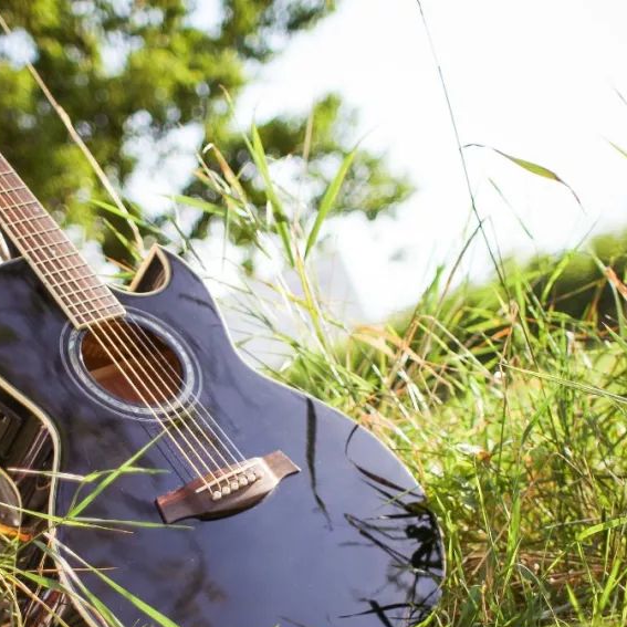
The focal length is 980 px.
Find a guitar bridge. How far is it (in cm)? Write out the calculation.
Position in the image: (227, 490)
Edge pixels: (160, 513), (295, 464)
Span in the image = √((295 - 160)² + (513 - 464)²) = 144 px
True span ≈ 11.9 cm
Depth = focal length × true span / span in the image = 980 × 11.9 / 144 = 81.0 cm
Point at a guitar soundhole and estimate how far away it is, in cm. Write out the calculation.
Position in the image: (133, 363)
Edge pixels: (85, 333), (179, 392)
Span in the image = √((179 - 85)² + (392 - 333)²) = 111 px
True span ≈ 10.7 cm
Depth = focal length × true span / span in the image = 980 × 10.7 / 111 = 94.5 cm
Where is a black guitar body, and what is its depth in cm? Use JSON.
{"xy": [205, 562], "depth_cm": 77.9}
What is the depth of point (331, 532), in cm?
82.0
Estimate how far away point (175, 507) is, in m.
0.80
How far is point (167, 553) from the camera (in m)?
0.78
